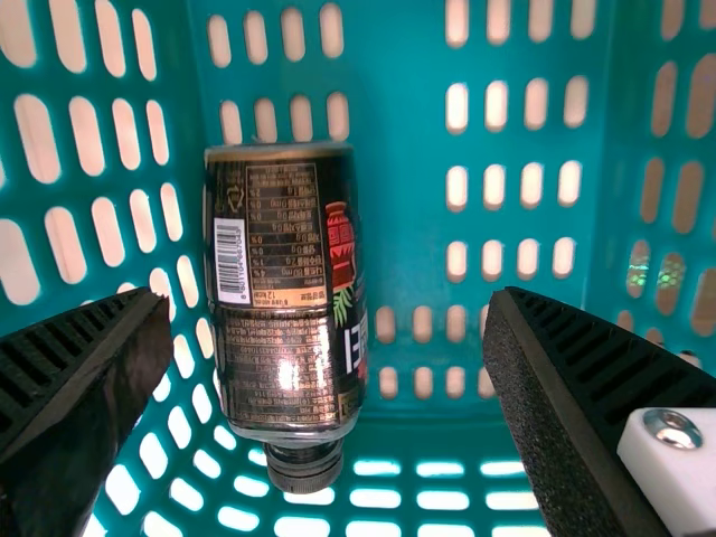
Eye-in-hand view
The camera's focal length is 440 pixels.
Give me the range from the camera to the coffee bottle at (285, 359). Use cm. 17.5 cm
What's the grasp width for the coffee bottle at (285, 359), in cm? 6.3 cm
